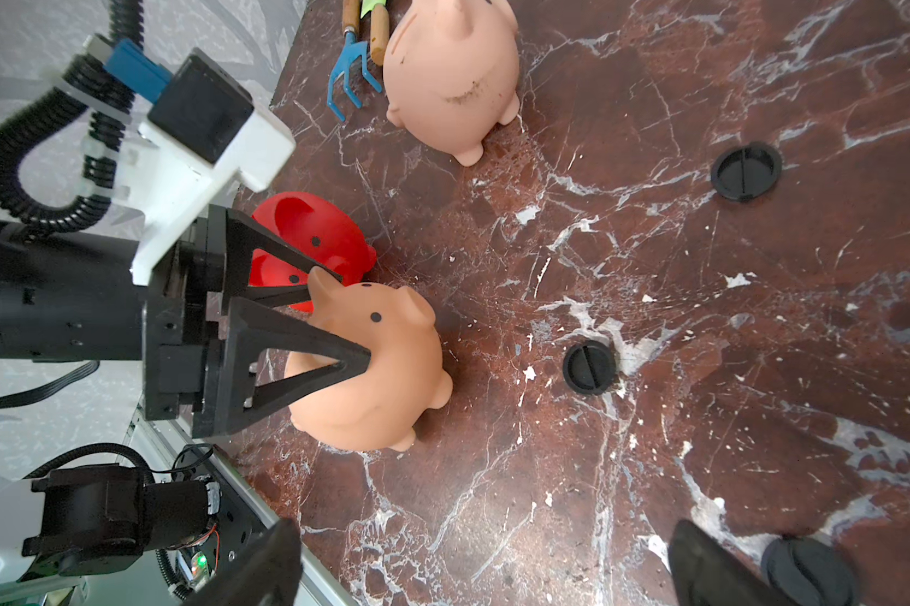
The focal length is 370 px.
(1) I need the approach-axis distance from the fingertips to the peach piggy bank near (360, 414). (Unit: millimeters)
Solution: Approx. 125 mm.
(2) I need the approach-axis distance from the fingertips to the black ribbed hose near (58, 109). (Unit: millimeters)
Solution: Approx. 90 mm.
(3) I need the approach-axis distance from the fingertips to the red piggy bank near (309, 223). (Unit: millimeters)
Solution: Approx. 261 mm.
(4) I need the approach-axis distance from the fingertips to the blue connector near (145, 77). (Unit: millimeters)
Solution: Approx. 96 mm.
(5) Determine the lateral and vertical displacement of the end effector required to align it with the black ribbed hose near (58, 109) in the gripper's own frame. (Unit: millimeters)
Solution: 157 mm to the left, 94 mm up.
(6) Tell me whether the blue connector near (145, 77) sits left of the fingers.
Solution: Yes.
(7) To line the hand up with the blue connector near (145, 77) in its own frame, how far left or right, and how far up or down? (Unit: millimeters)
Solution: 126 mm to the left, 104 mm up.
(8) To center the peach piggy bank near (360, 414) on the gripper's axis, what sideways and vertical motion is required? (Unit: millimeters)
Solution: 80 mm to the left, 66 mm down.
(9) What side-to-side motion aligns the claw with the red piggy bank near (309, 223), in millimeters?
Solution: 153 mm to the left.
